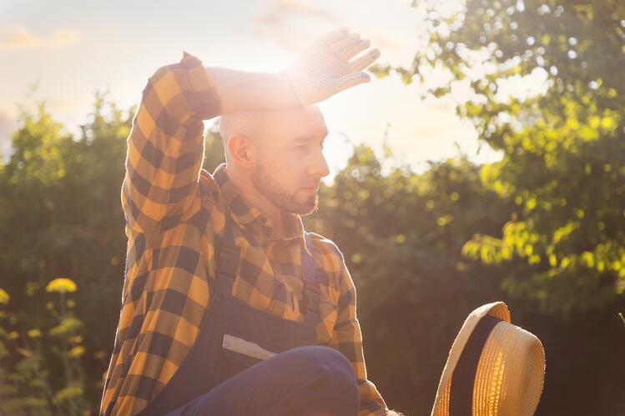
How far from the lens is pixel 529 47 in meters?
9.35

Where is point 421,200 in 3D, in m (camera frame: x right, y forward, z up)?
(2.16, 17.39, 0.15)

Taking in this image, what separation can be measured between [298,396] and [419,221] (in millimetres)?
15019

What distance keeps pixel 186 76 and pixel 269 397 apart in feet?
3.03

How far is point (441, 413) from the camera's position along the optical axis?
2.58 meters

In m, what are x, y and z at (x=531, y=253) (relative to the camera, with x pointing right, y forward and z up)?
(2.67, 10.76, -0.56)

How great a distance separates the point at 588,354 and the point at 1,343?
442 inches

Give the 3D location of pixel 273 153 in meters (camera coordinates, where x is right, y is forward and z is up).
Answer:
(-0.13, 2.85, 0.18)

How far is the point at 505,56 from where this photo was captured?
948 centimetres

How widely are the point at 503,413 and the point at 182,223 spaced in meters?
1.09

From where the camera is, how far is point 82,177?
1677cm

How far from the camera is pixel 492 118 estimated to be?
33.9ft

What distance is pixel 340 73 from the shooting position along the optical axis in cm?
256

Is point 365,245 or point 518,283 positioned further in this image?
point 365,245

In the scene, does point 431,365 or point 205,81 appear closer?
point 205,81

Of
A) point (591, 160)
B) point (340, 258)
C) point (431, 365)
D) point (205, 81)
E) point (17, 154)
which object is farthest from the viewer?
point (17, 154)

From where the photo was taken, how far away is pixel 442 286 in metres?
15.8

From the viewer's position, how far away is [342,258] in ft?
10.4

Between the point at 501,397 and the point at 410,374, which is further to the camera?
the point at 410,374

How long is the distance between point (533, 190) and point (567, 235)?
643 mm

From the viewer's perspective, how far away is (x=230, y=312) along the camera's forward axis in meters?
2.60

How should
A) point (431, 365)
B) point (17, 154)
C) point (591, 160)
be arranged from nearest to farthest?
point (591, 160) → point (431, 365) → point (17, 154)

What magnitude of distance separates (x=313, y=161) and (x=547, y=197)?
7880mm
